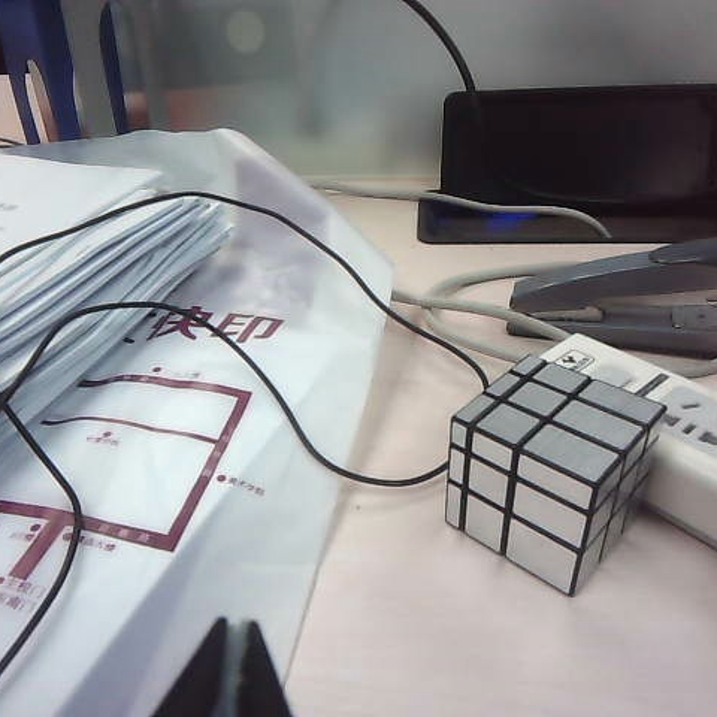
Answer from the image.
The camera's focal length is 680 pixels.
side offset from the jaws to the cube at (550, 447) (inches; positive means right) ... 4
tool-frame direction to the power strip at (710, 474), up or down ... down
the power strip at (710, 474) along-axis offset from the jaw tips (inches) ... 5
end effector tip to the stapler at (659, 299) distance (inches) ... 14
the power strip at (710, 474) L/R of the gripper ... right
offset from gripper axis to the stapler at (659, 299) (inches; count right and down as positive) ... [8, 3]
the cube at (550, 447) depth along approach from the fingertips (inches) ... 5
